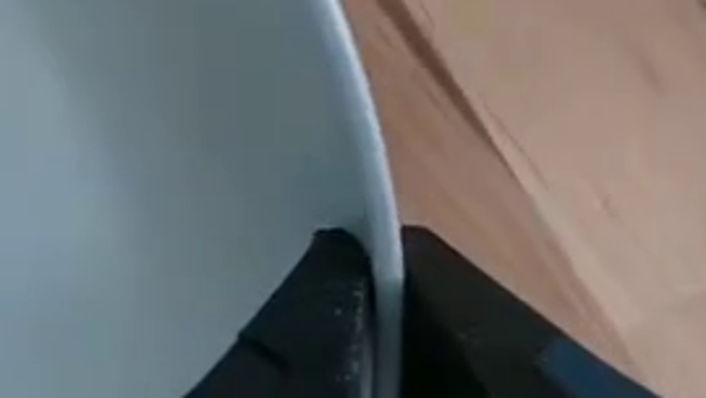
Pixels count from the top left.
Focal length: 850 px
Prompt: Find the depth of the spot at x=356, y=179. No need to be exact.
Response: Approximately 10 cm.

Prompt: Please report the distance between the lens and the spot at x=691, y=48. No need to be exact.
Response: Approximately 13 cm.

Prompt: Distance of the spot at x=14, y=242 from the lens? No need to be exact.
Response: Approximately 15 cm.

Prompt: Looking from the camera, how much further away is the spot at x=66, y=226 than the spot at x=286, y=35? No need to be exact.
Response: Approximately 3 cm.

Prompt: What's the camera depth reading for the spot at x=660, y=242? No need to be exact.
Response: Approximately 14 cm.

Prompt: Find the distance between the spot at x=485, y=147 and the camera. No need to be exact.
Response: Approximately 14 cm.

